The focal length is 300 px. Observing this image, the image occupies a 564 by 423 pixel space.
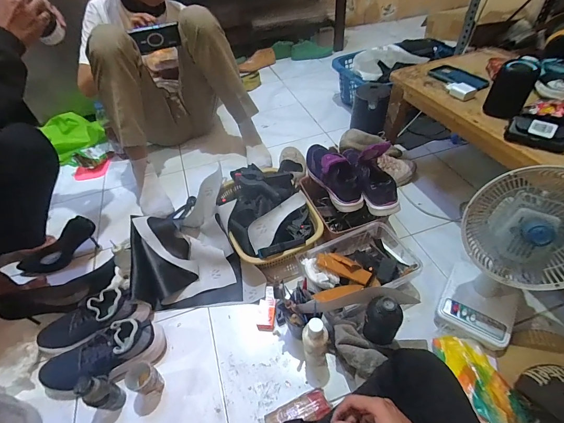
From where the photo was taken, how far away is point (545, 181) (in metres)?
0.536

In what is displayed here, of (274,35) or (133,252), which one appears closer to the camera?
(133,252)

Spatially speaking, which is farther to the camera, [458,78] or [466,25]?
[466,25]

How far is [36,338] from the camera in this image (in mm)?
702

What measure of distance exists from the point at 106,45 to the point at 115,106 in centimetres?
15.4

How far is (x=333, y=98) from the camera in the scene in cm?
139.2

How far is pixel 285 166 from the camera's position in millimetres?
1029

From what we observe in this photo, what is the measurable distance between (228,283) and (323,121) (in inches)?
32.20

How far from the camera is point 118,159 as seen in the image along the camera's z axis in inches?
48.10

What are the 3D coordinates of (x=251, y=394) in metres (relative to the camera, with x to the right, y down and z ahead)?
(-0.063, 0.380, 0.616)

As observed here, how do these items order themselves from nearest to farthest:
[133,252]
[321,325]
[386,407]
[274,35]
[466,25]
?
[386,407]
[321,325]
[133,252]
[466,25]
[274,35]

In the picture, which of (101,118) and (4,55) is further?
(101,118)

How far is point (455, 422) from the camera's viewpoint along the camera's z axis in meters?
0.445

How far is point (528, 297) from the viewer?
0.703 metres

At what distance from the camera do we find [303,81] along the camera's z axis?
157.4cm

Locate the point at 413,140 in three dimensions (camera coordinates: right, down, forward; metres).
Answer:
(0.512, -0.277, 1.157)

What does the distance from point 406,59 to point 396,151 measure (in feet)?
1.228

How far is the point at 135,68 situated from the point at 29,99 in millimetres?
888

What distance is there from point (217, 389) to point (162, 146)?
978 millimetres

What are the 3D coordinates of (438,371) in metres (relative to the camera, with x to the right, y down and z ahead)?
(0.260, 0.267, 0.498)

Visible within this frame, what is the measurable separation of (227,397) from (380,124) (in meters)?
0.895

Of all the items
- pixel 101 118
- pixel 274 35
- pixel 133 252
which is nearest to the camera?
pixel 133 252

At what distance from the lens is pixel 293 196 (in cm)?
85.5
